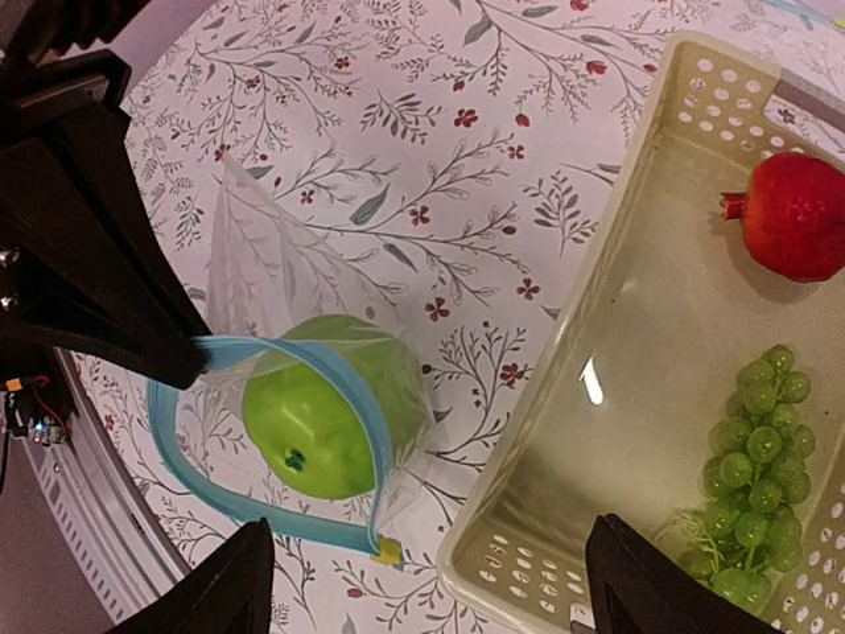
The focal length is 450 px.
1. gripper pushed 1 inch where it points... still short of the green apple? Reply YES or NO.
YES.
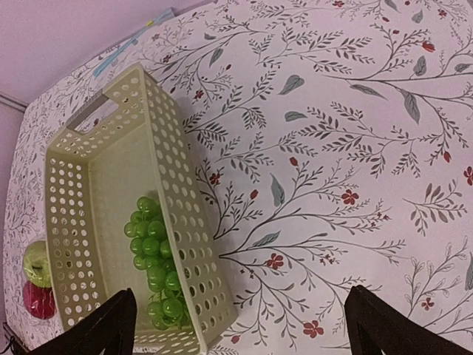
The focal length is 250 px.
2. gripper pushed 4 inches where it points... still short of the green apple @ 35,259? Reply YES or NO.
YES.
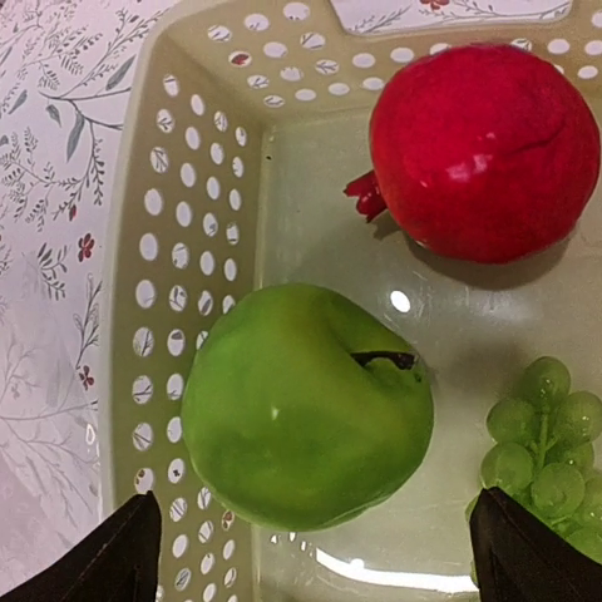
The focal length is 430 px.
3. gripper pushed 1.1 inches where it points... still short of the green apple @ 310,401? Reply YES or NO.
NO.
